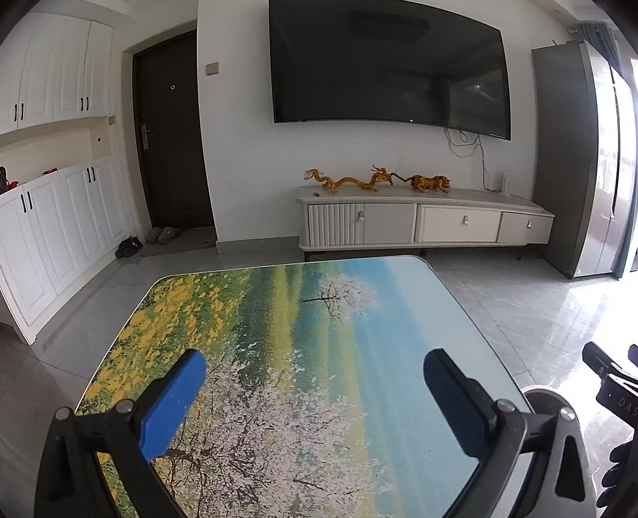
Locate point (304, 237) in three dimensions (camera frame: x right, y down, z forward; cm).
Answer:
(-7.7, -11.6, 138.5)

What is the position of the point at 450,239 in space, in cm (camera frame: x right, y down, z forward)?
(78.8, -12.4, 141.6)

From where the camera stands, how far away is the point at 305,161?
4.803 ft

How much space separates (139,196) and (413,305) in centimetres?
260.4

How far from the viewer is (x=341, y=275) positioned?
48.3cm

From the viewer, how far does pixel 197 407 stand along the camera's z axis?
9.34 inches

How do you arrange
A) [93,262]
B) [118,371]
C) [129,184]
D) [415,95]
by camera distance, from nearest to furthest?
[118,371] < [415,95] < [93,262] < [129,184]

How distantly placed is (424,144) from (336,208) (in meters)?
0.75

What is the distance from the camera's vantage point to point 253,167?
1487mm

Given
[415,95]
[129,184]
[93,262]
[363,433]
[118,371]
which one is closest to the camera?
[363,433]

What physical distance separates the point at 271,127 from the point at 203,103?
0.50 m

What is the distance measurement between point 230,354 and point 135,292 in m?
1.50

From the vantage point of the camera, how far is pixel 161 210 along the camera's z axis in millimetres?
2208

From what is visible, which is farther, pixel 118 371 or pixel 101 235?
pixel 101 235

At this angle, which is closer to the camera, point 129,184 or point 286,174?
point 286,174

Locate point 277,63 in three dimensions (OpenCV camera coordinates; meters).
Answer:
(-0.226, -1.104, 1.145)

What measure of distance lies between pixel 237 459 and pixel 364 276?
1.219ft

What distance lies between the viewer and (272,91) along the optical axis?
1229mm

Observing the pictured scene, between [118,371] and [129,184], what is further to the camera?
[129,184]

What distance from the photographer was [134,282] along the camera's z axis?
1.48m

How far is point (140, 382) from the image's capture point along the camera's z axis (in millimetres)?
260

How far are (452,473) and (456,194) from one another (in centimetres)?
158.0

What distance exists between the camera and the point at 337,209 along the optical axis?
4.306 ft
